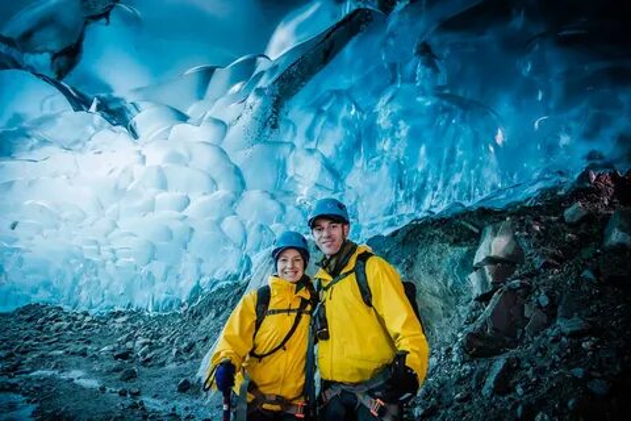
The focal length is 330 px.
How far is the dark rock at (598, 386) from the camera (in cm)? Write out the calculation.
Opposite edges: (588, 387), (609, 387)
Actual size: about 21.8 cm
Size in pixels = 609 - 588 = 21 px
Depth = focal length * actual size / size in pixels = 330 * 21.8 / 21 = 342.6 cm
